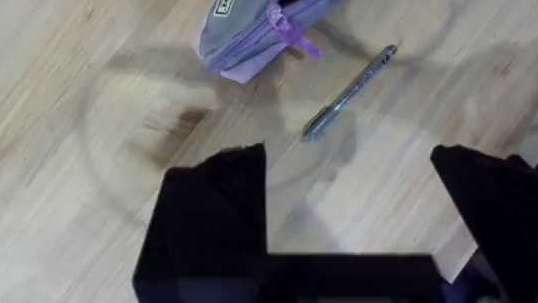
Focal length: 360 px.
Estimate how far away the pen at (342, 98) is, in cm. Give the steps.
Physical size ≈ 14.6 cm
Opposite edges: (302, 139), (396, 46)
Apparent size = √((396 − 302)² + (139 − 46)²) = 132 px
Distance from the camera = focal length × physical size ÷ apparent size = 360 × 14.6 ÷ 132 = 39.8 cm
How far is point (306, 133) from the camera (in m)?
0.391
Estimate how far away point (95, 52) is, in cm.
35.5
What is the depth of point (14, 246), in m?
0.355
